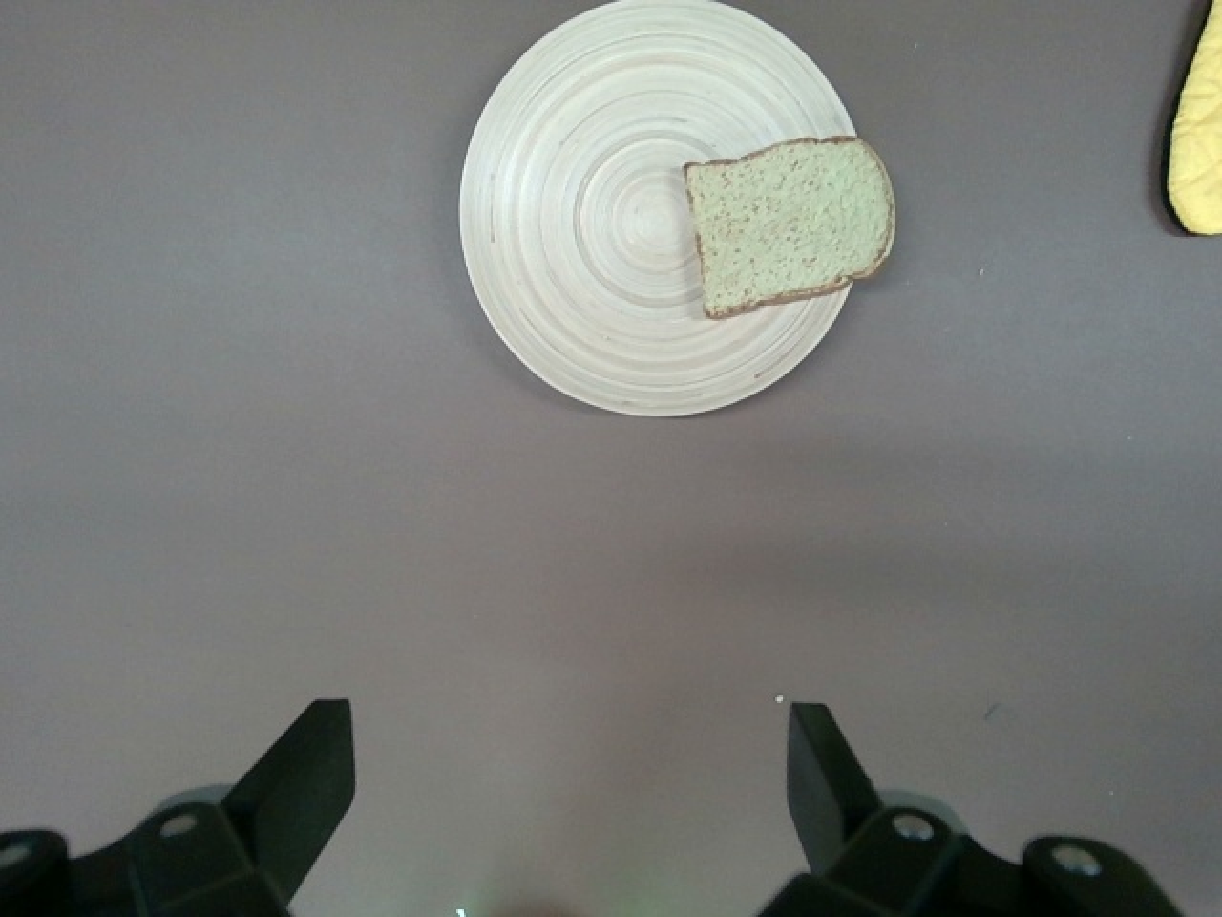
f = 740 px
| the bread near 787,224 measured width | 142 millimetres |
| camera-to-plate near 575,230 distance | 579 millimetres |
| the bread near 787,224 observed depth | 539 millimetres |
